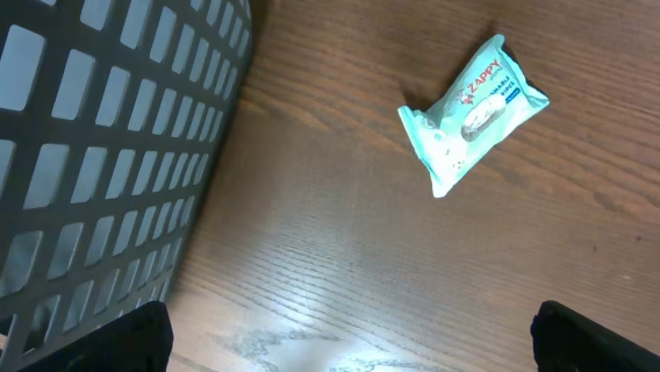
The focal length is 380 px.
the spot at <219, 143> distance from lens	35.2 centimeters
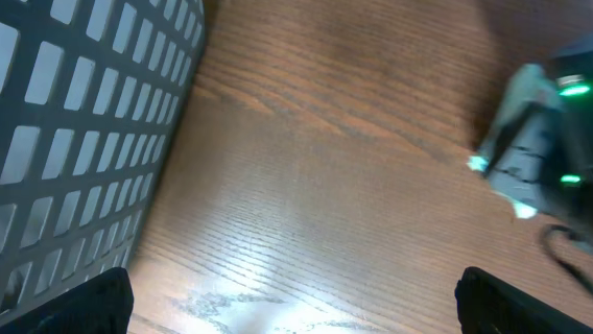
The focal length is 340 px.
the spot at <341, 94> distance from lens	34.2 centimeters
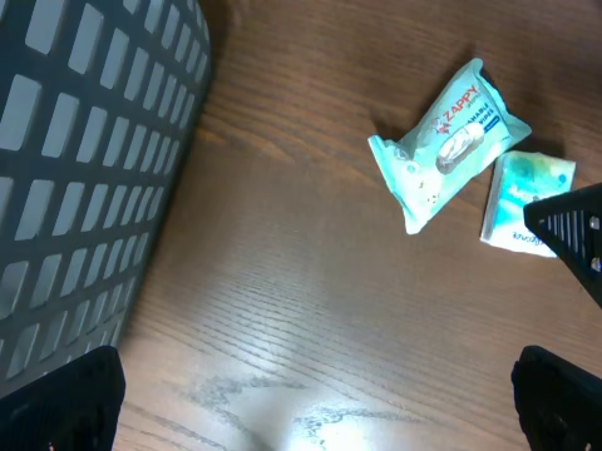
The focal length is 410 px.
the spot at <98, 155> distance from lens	20.9 centimeters
